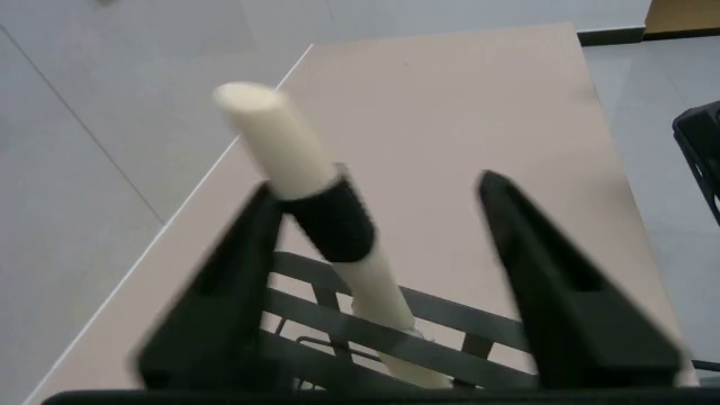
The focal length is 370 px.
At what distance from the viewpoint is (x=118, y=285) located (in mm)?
462

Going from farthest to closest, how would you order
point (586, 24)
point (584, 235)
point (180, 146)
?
1. point (586, 24)
2. point (180, 146)
3. point (584, 235)

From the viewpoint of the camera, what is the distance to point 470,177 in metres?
0.49

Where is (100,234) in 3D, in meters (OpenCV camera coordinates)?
(-0.308, 0.030, 0.441)

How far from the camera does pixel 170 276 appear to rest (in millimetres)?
469

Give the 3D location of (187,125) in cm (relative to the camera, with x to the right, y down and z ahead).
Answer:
(-26.4, -13.1, 57.3)

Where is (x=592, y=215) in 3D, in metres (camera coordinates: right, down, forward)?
(0.262, 0.007, 0.404)

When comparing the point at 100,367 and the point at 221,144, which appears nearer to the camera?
the point at 100,367

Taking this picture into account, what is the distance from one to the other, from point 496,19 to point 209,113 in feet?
5.77

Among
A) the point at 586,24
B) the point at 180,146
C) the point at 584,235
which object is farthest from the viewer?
the point at 586,24

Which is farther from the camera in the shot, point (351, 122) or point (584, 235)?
point (351, 122)

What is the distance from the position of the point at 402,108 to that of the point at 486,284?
406 mm

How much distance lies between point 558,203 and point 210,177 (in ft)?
1.70

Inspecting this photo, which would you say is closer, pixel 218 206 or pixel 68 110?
pixel 68 110

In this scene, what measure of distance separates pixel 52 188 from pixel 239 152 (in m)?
0.30

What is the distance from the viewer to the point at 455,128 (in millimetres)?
592

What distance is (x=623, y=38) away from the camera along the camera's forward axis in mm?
1943

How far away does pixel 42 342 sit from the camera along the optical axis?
378 millimetres

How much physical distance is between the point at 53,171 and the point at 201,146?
0.23 meters

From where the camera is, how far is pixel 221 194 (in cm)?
57.7

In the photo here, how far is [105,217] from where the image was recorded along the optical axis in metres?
0.45

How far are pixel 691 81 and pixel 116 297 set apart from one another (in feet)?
7.89

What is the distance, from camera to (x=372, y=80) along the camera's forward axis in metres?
0.76
